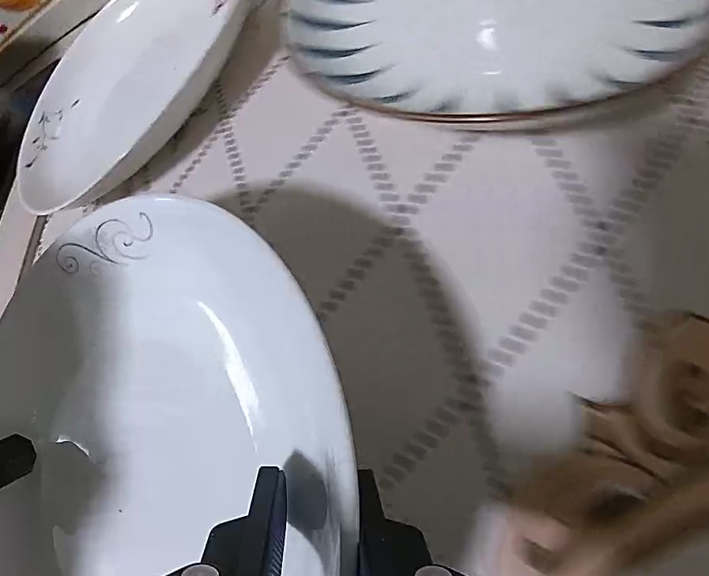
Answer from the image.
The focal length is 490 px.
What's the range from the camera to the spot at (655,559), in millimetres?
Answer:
99 millimetres
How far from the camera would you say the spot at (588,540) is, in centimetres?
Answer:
11.0 centimetres
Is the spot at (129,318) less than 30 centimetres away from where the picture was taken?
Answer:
yes
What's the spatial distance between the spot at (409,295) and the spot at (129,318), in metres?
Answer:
0.101 metres
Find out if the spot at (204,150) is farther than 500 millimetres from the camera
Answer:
no
